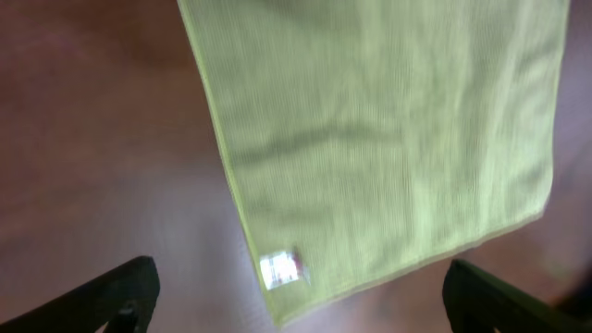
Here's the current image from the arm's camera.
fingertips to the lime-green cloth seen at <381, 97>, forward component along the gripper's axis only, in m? 0.158 metres
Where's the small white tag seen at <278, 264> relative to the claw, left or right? Left
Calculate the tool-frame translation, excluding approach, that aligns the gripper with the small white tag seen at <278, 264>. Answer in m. Left 0.015 metres / down 0.107 metres
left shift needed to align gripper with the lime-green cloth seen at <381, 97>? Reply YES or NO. NO
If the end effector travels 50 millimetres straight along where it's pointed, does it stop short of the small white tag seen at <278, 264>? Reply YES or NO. YES
